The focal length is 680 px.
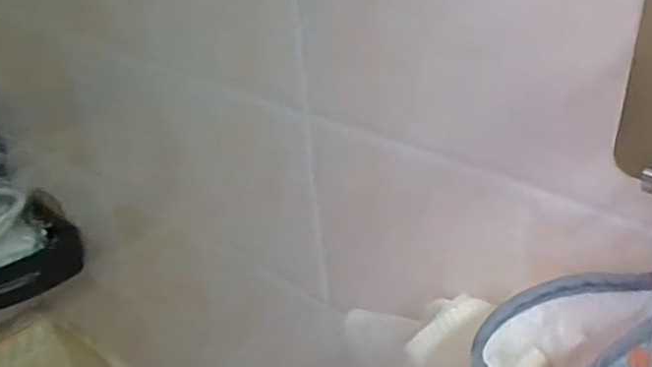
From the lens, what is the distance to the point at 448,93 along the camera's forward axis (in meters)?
0.354

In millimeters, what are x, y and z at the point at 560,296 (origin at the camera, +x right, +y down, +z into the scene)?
(106, 51, 297)

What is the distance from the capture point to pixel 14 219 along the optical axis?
730 mm

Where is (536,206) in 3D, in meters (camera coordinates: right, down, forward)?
(0.104, 0.011, 0.329)

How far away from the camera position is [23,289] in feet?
2.417

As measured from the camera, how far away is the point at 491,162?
345 millimetres

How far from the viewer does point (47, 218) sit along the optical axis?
2.459ft

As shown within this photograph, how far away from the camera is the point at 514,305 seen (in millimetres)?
295

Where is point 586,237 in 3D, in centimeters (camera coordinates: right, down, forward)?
(12.3, 2.5, 31.0)

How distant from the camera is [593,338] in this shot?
30.1 cm

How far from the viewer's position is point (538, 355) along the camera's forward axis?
31.7cm

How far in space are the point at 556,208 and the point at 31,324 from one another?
811 millimetres

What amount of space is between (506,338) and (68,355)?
84.3 cm

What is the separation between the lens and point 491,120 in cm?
33.8
